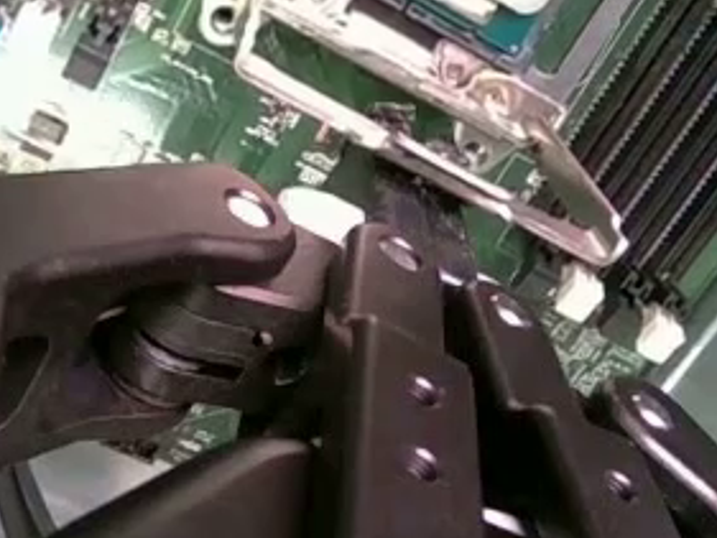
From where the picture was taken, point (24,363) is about 0.096m away.
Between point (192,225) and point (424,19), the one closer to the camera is point (192,225).
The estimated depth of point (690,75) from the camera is 0.200m.
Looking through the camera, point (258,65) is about 0.193m away.
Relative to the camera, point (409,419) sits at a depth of 0.089m.
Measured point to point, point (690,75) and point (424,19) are 0.055m apart.
